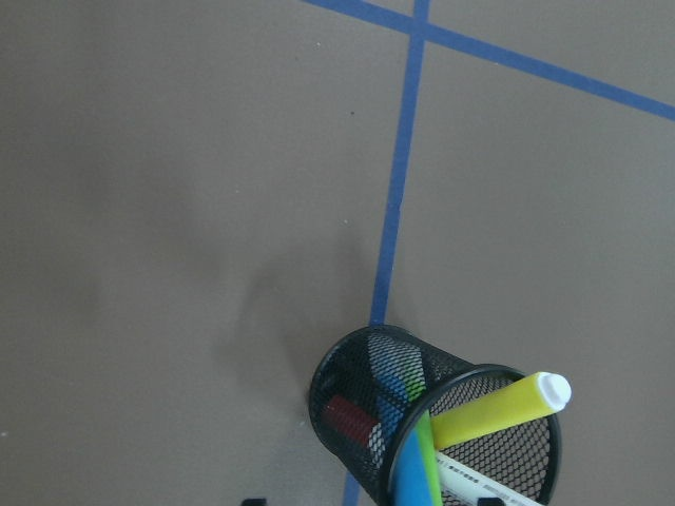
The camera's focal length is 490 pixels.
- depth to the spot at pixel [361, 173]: 27.2 centimetres.
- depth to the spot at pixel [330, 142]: 26.3 centimetres.
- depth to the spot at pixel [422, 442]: 20.6 centimetres.
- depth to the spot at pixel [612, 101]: 33.7 centimetres.
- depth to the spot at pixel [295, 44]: 25.0 centimetres.
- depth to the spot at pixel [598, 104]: 33.3 centimetres.
